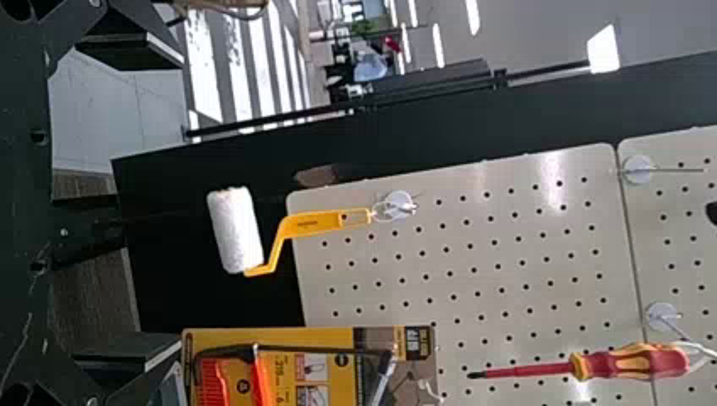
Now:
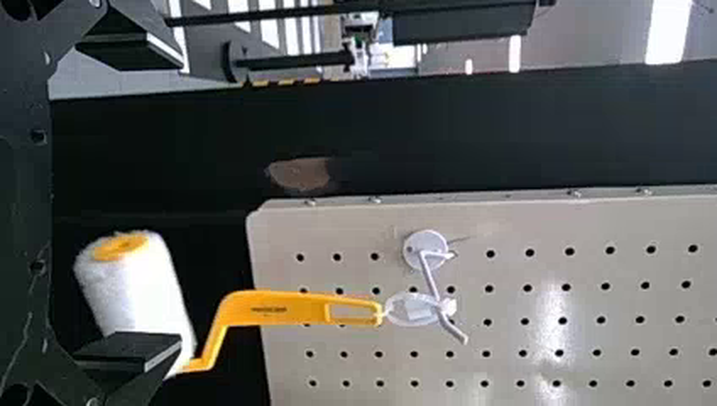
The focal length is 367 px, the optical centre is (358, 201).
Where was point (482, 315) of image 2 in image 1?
[442, 245]
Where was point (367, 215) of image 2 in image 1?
[360, 187]
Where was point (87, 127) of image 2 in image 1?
[178, 164]
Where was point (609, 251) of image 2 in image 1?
[511, 191]
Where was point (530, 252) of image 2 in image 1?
[463, 198]
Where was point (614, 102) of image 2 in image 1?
[499, 110]
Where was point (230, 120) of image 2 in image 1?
[270, 149]
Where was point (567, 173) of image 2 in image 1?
[482, 155]
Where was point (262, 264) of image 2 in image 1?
hidden
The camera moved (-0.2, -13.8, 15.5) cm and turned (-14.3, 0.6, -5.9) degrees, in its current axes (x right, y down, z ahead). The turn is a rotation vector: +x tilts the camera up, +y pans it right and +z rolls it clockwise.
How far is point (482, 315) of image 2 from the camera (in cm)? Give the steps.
In image 1: (442, 245)
Lens distortion: small
With the camera's turn undone = (442, 245) rotated by (14.3, -0.6, 5.9) degrees = (438, 161)
Parallax in y = 161 − 315 = -154 px
Pixels from centre = 161 − 201 = -40 px
Depth = (focal length × move down − pixels from centre × move ahead) ÷ parallax = (367 × (-13.8) − (-40) × 15.5) ÷ (-154) = (-5064.6 − (-620)) ÷ (-154) = -4444.6 ÷ (-154) = 28.9 cm
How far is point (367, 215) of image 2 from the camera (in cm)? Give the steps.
In image 1: (360, 187)
Lens distortion: small
With the camera's turn undone = (360, 187) rotated by (14.3, -0.6, 5.9) degrees = (363, 93)
Parallax in y = 93 − 215 = -122 px
Pixels from centre = 93 − 201 = -108 px
Depth = (focal length × move down − pixels from centre × move ahead) ÷ parallax = (367 × (-13.8) − (-108) × 15.5) ÷ (-122) = (-5064.6 − (-1674)) ÷ (-122) = -3390.6 ÷ (-122) = 27.8 cm
